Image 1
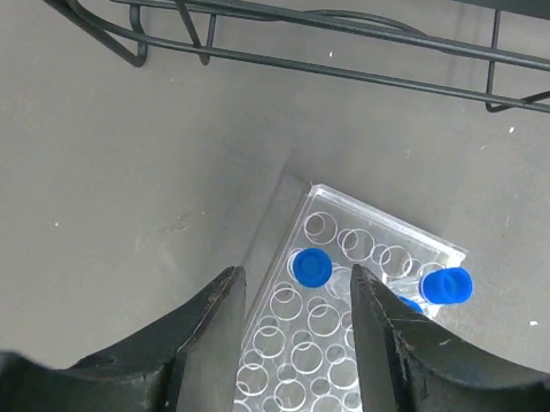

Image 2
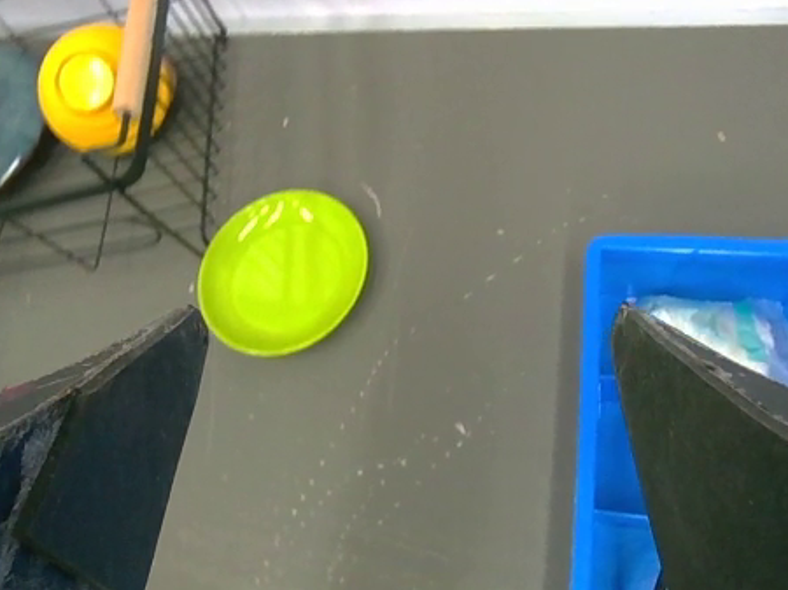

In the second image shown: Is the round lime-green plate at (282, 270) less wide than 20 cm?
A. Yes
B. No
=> A
